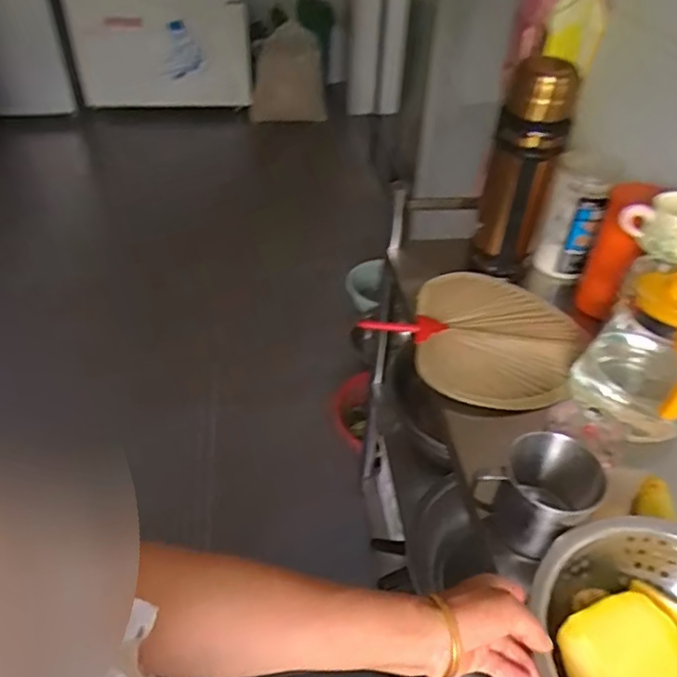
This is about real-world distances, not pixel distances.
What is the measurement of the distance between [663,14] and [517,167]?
0.439 meters

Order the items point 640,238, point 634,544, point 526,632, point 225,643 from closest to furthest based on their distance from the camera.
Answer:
point 225,643 → point 526,632 → point 634,544 → point 640,238

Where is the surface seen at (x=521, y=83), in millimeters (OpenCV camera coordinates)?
(286, -400, 919)

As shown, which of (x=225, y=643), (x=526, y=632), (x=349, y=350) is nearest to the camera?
(x=225, y=643)

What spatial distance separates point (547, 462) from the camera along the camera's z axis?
0.666 meters

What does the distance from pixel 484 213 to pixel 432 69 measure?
1.345 m

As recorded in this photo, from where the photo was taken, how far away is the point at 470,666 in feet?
1.545

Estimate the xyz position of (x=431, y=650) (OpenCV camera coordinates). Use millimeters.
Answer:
(66, 223, 419)

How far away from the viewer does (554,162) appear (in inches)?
36.93

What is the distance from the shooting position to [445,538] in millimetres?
1080

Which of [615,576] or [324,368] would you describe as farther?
[324,368]

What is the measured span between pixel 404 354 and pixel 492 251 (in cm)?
30.8

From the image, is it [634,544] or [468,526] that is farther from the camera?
[468,526]

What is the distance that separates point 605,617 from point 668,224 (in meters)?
0.510

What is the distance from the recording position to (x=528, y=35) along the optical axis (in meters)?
1.055

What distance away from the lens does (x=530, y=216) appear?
3.295ft

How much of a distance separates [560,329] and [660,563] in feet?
1.371

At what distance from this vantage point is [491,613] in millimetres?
441

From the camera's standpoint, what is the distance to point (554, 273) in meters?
1.070

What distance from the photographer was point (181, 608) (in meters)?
0.350

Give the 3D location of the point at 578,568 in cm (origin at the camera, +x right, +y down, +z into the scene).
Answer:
(24.6, 23.5, 60.0)

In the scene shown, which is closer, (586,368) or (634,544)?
(634,544)

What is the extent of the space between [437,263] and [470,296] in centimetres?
19.6
